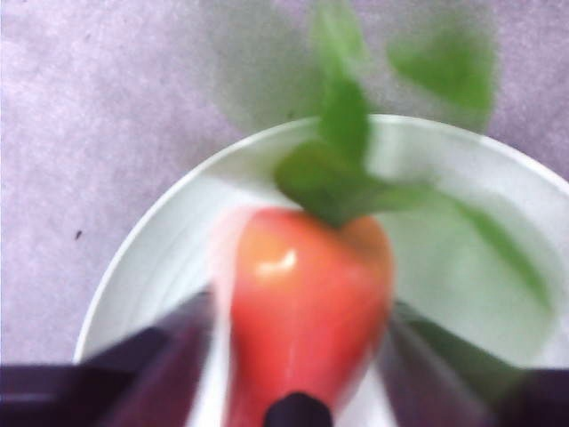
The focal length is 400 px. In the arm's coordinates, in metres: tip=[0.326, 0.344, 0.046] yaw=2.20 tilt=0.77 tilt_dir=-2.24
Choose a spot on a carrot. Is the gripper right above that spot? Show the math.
Carrot: at (302, 294)
Going straight down, the gripper lands at: (291, 289)
Offset right in the picture ≈ 0.010 m
Offset up in the picture ≈ -0.006 m
Picture right, in the arm's axes = (cos(yaw), sin(yaw)) = (cos(2.20), sin(2.20)) = (-0.589, 0.808)
Picture up, in the arm's axes = (-sin(yaw), cos(yaw)) = (-0.808, -0.589)
Move = offset right × picture right + offset up × picture up = 0.010 × (-0.589, 0.808) + (-0.006) × (-0.808, -0.589) = (-0.001, 0.012) m
Target = tip + move = (0.326, 0.344) + (-0.001, 0.012) = (0.325, 0.356) m
Distance to move = √((-0.001)² + 0.012²) = 0.012 m
Lined up (within 0.02 m)? 0.012 < 0.02, so yes
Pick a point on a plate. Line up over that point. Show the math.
Plate: at (150, 257)
Going straight down, the gripper lands at: (291, 289)
Offset right in the picture ≈ -0.076 m
Offset up in the picture ≈ 0.023 m
Picture right, in the arm's axes = (cos(yaw), sin(yaw)) = (cos(2.20), sin(2.20)) = (-0.589, 0.808)
Picture up, in the arm's axes = (-sin(yaw), cos(yaw)) = (-0.808, -0.589)
Move = offset right × picture right + offset up × picture up = -0.076 × (-0.589, 0.808) + 0.023 × (-0.808, -0.589) = (0.026, -0.075) m
Target = tip + move = (0.326, 0.344) + (0.026, -0.075) = (0.352, 0.269) m
Distance to move = √(0.026² + (-0.075)²) = 0.079 m
Lined up to begin with (within 0.02 m)? 0.079 ≥ 0.02, so no
